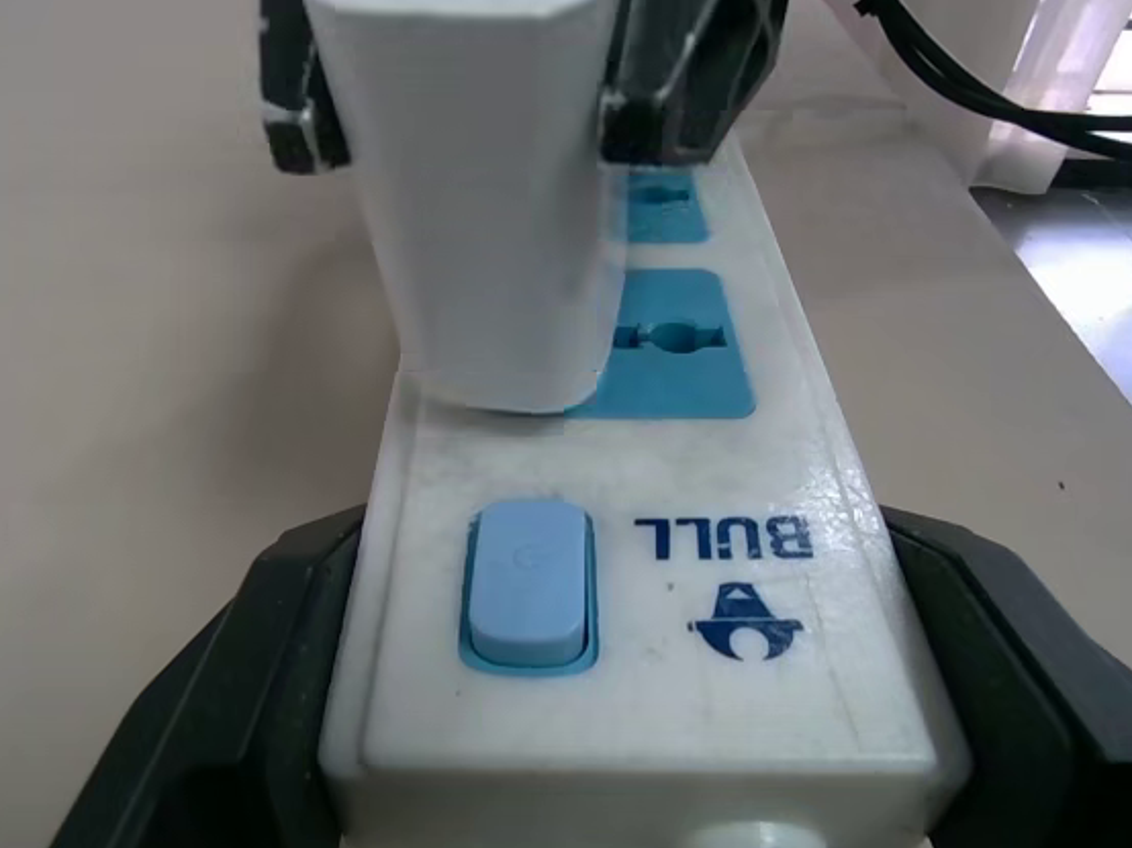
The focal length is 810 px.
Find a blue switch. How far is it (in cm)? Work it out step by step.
Position in the image: (528, 603)
Edge pixels: (467, 581), (592, 589)
Size in the image = √((592 − 467)² + (589 − 581)²) = 125 px
Physical size ≈ 1.2 cm
Depth = focal length × physical size ÷ size in the image = 810 × 1.2 ÷ 125 = 7.8 cm
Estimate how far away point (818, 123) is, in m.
0.230
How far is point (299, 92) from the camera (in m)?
0.062
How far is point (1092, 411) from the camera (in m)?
0.147
